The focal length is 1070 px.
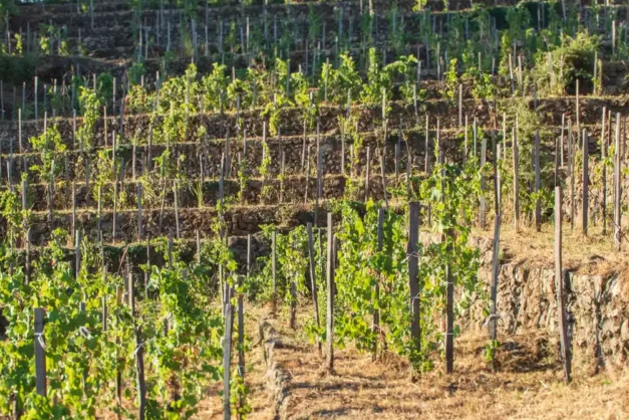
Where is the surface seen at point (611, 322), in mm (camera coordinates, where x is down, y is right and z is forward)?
(1088, 2886, 10572)

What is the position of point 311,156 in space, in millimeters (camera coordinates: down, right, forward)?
(-1128, -65, 22450)

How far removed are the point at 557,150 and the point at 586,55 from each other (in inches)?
199

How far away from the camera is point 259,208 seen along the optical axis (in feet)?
68.3

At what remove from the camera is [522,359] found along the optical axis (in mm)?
10991

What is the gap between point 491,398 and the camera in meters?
9.76

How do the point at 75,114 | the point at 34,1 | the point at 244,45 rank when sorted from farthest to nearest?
the point at 34,1 > the point at 244,45 > the point at 75,114

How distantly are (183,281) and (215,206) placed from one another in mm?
10871

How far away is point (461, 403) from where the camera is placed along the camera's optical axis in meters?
9.68

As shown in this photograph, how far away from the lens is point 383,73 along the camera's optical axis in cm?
2404

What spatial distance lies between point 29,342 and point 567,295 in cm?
565

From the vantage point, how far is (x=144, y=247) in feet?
64.8

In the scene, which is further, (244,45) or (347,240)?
(244,45)

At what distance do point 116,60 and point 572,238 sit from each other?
62.0ft

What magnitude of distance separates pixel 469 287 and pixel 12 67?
21.2m

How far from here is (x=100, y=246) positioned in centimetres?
1821

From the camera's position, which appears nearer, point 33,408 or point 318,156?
point 33,408

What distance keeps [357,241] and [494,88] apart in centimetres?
1243

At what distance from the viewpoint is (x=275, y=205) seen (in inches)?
826

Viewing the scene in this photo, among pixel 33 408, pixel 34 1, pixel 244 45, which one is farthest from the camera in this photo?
pixel 34 1

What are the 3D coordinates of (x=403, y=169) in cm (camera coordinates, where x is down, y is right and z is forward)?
(-85, 187, 2249)

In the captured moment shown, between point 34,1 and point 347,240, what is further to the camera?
point 34,1

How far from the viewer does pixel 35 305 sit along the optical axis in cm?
901
